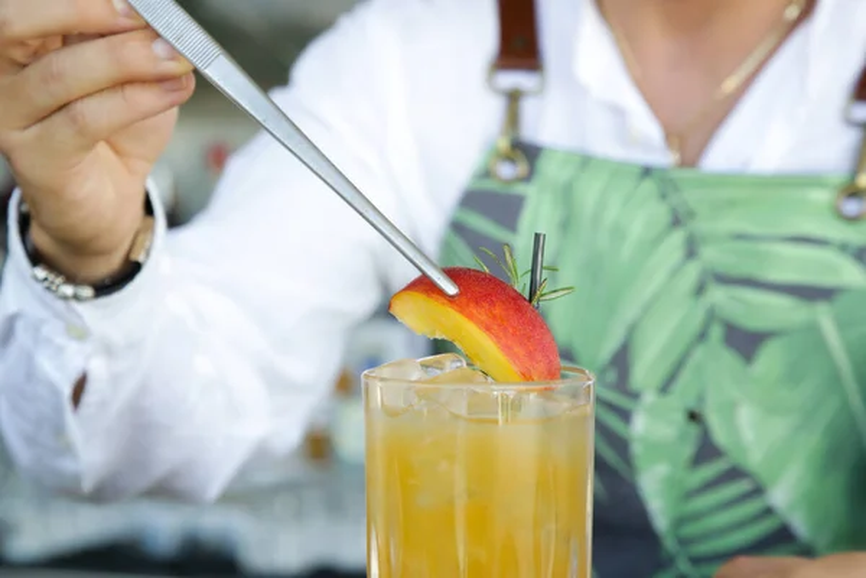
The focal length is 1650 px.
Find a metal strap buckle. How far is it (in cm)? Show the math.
Pixel: (510, 130)
Opposite edges: (507, 182), (515, 71)
Apparent size = sqrt((515 - 507)^2 + (182 - 71)^2) = 111 px
Physical size: about 6.1 cm
Depth = focal length * physical size / apparent size = 1650 * 6.1 / 111 = 90.7 cm
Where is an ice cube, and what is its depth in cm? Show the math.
Pixel: (461, 377)
Opposite edges: (425, 380), (488, 376)
Apparent size = sqrt((488 - 425)^2 + (380 - 376)^2) = 63 px
Physical size: about 2.2 cm
Depth = focal length * physical size / apparent size = 1650 * 2.2 / 63 = 57.6 cm
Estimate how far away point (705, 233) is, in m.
0.868
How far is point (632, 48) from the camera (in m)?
0.930
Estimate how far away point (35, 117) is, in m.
0.626
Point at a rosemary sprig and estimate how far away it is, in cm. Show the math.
Pixel: (521, 276)
Opposite edges: (479, 249), (563, 296)
Apparent size = sqrt((563 - 479)^2 + (296 - 249)^2) = 96 px
Physical size: about 3.4 cm
Depth = focal length * physical size / apparent size = 1650 * 3.4 / 96 = 58.4 cm
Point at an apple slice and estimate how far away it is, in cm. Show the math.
Pixel: (482, 324)
Opposite edges: (404, 288), (560, 364)
Apparent size = sqrt((560 - 404)^2 + (364 - 288)^2) = 174 px
Physical size: about 5.7 cm
Depth = focal length * physical size / apparent size = 1650 * 5.7 / 174 = 54.1 cm
